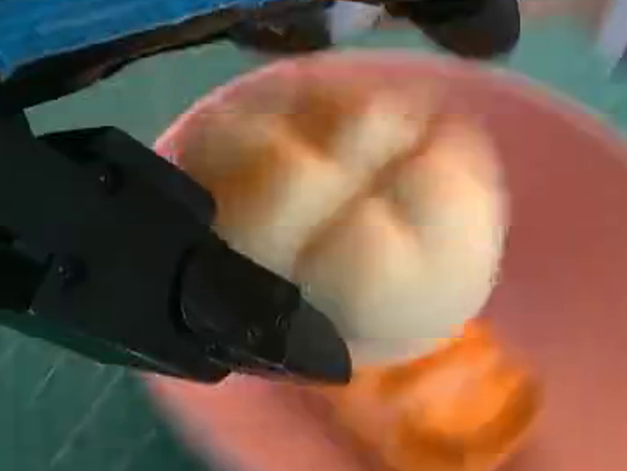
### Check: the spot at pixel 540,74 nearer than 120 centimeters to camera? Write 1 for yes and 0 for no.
1

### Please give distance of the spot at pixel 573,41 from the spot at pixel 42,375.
roughly 43.4 centimeters

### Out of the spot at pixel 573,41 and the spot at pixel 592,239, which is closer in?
the spot at pixel 592,239

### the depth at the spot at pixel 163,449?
roughly 26.2 centimeters

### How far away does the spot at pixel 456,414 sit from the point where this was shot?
roughly 21.2 centimeters

